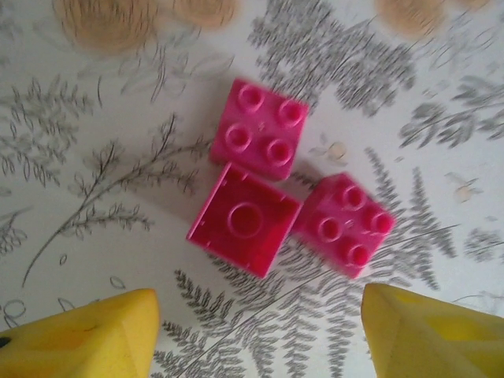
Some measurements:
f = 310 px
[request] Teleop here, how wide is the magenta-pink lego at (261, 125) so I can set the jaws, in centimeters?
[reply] Probably around 3.1 cm.
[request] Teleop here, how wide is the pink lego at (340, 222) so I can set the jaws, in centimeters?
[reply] Probably around 3.5 cm.
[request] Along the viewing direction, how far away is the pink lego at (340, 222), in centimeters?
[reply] About 12.1 cm from the camera.
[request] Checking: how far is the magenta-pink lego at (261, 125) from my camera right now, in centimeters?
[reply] Maybe 11.6 cm.
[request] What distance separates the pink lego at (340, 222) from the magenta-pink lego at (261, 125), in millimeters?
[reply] I'd say 49 mm.
